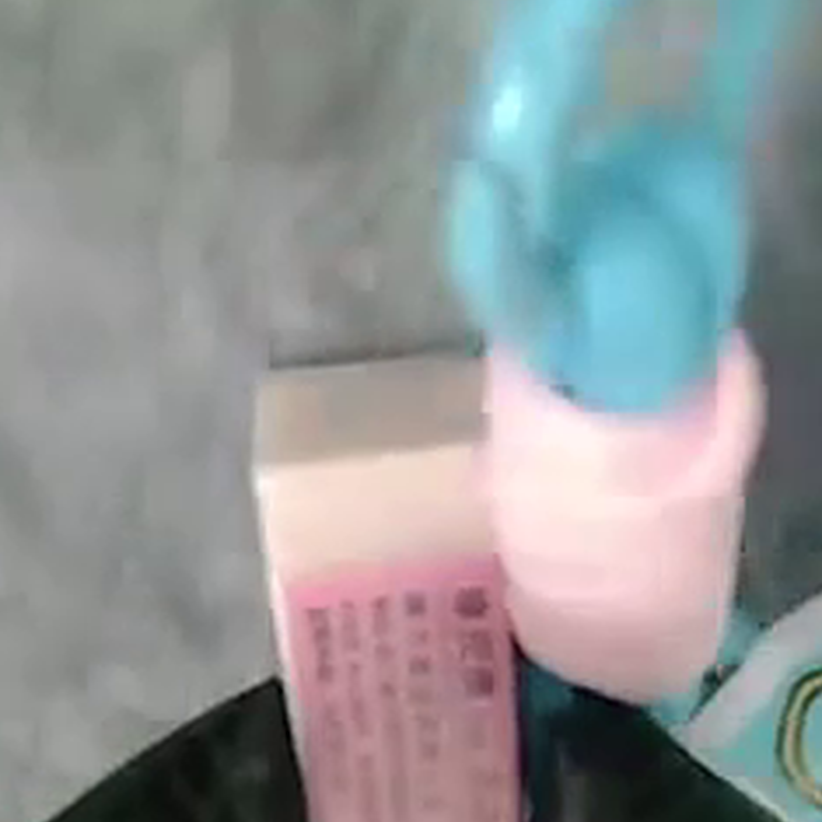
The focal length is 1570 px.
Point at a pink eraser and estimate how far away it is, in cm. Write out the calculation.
Pixel: (386, 582)
Edge pixels: (297, 744), (516, 717)
Size in the image = √((516 − 297)² + (744 − 717)²) = 221 px
Real size ≈ 1.6 cm
Depth = focal length × real size / size in the image = 1570 × 1.6 / 221 = 11.4 cm
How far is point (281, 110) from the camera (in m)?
0.105
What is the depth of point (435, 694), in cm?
11.6
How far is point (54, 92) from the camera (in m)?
0.106
